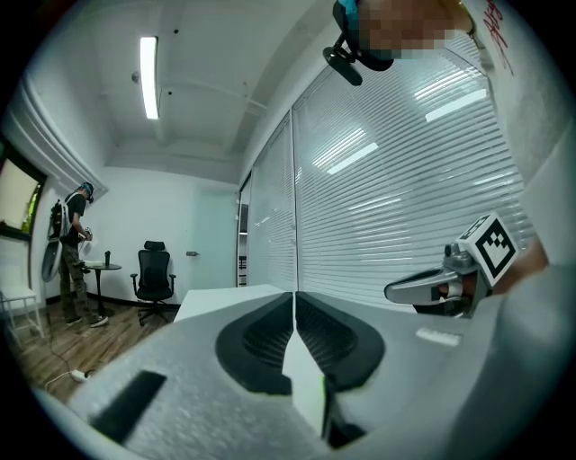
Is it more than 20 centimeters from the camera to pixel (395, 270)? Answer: yes
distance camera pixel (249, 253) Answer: 160.5 centimeters
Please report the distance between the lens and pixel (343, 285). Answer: 54.2 centimeters
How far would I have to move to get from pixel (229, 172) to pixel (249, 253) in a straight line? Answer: 215.0 centimeters
